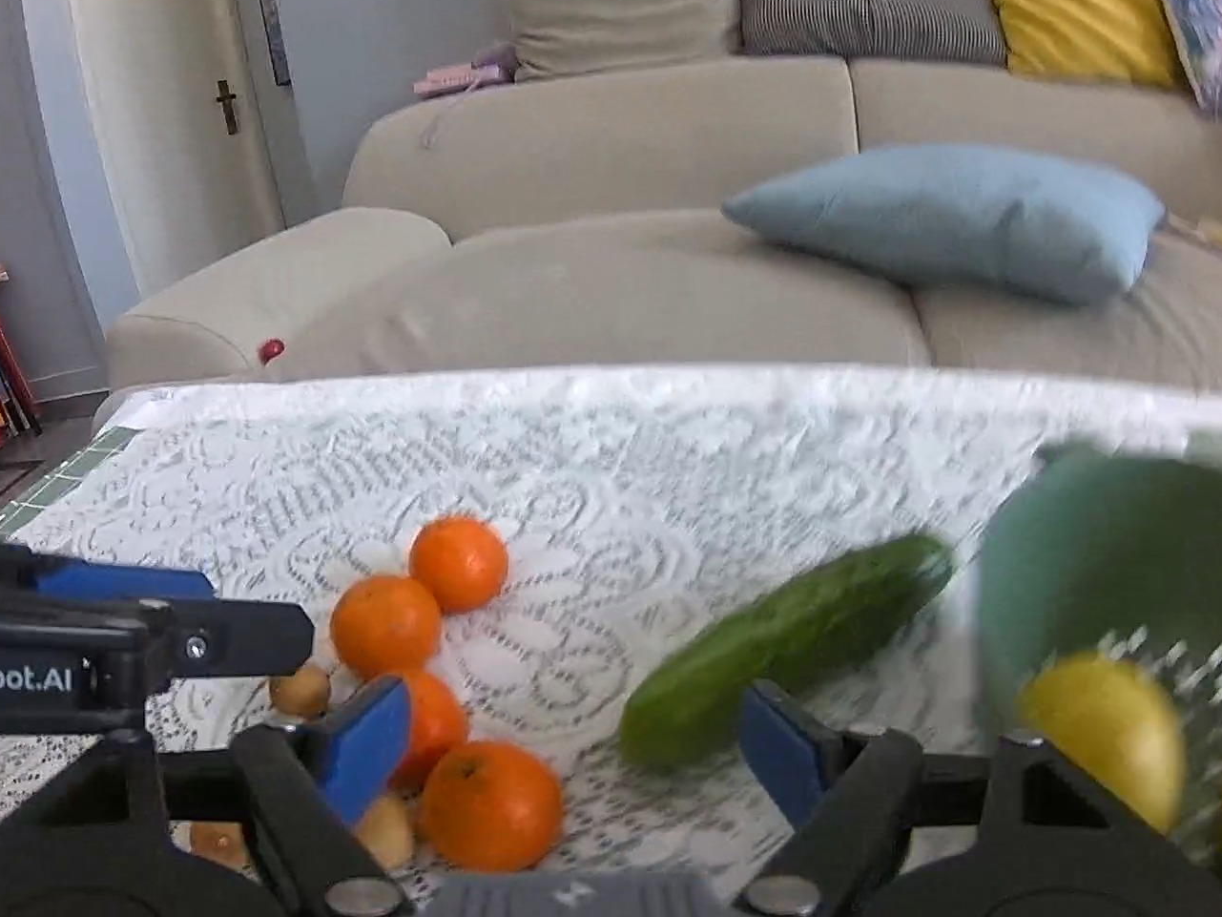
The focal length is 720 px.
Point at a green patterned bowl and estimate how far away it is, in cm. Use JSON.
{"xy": [1118, 587], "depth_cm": 21.7}
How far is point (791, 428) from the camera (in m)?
0.425
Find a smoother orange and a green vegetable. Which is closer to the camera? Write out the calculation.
Smoother orange: at (386, 621), depth ≈ 27.8 cm
Green vegetable: at (837, 613), depth ≈ 24.2 cm
Comparison: 24.2 < 27.8
Answer: green vegetable
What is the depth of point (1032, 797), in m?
0.074
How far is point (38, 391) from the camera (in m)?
2.186
